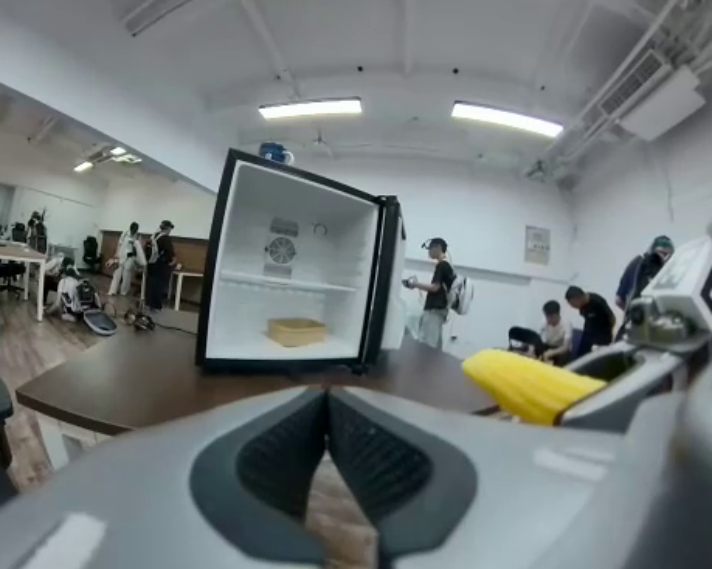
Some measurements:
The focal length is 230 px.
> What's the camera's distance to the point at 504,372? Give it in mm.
151 mm or so.
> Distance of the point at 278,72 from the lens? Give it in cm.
The point at 278,72 sits about 215.6 cm away.
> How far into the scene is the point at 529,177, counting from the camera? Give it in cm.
It's 362.4 cm away.
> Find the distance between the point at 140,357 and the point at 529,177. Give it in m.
I'd say 5.342 m.
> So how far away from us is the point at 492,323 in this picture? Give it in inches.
Approximately 145.6 in.
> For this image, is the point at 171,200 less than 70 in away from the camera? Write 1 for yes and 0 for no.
0
